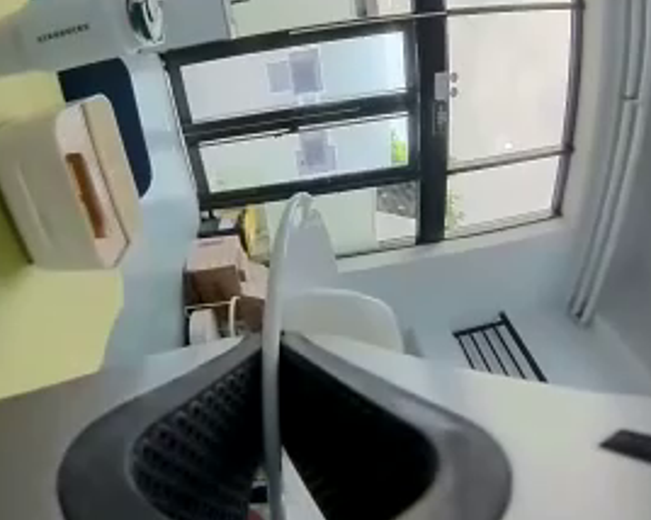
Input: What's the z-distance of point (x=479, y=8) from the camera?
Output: 10 feet
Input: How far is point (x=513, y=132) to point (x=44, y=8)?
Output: 15 feet
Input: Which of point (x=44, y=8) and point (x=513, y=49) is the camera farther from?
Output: point (x=513, y=49)
